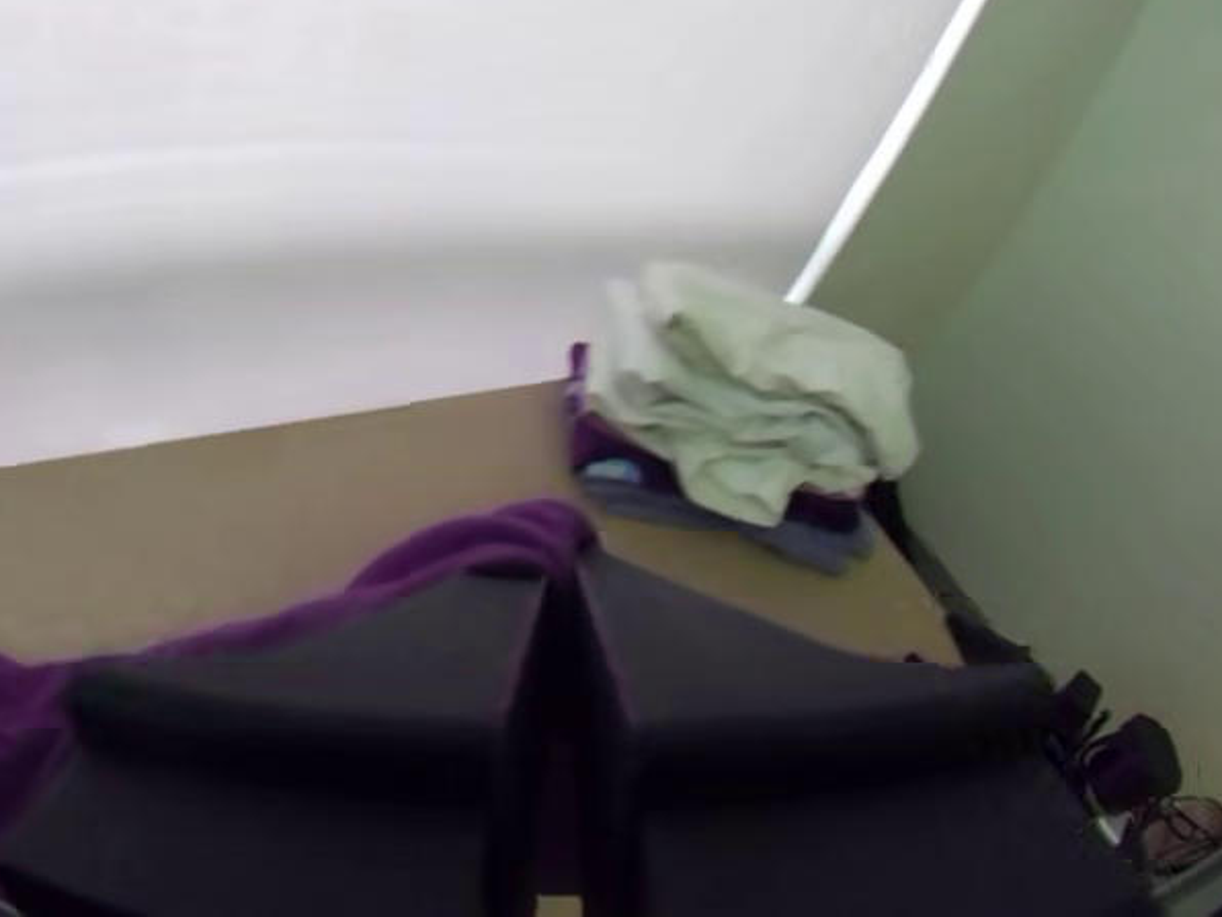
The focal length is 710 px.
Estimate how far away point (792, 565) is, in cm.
67.8
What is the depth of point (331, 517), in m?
0.544
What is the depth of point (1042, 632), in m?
1.464
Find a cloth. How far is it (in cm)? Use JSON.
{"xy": [753, 388], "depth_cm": 60.8}
